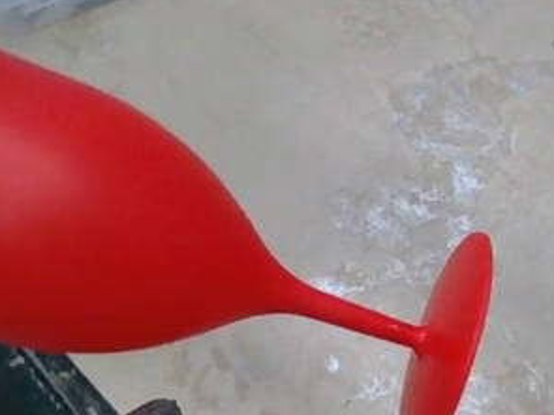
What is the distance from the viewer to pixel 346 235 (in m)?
0.49

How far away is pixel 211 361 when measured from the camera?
1.621 feet

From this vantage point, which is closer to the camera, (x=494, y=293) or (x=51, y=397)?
(x=494, y=293)

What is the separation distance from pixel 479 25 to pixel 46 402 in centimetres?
37.1

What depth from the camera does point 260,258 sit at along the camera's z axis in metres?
0.24

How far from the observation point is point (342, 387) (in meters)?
0.45

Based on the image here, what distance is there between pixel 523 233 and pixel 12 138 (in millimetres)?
306

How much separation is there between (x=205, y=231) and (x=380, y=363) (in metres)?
0.24

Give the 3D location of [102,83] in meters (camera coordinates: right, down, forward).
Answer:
(-0.131, -0.093, 0.656)

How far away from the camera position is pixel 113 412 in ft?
1.68

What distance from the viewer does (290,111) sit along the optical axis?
560mm

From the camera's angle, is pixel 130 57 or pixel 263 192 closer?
pixel 263 192

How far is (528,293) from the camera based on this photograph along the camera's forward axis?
42.5 centimetres

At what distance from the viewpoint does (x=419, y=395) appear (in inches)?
9.20

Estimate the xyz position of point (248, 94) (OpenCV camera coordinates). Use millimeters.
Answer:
(-17, -77, 584)

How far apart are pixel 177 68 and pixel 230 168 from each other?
11.0 cm

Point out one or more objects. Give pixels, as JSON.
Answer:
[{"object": "glass", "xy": [42, 228]}]
